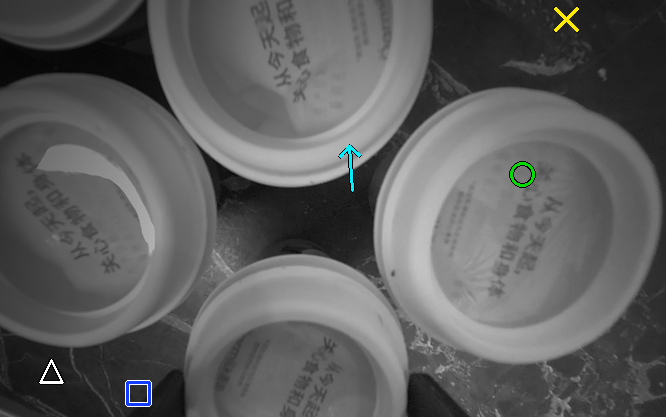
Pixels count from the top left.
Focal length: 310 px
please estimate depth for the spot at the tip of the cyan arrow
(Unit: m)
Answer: 0.077
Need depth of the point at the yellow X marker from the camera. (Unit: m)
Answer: 0.157
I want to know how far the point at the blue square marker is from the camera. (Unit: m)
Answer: 0.165
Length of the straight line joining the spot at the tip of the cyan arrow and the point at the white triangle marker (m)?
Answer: 0.210
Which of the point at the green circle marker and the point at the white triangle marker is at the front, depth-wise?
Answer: point at the green circle marker
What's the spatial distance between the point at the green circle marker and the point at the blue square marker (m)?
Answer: 0.211
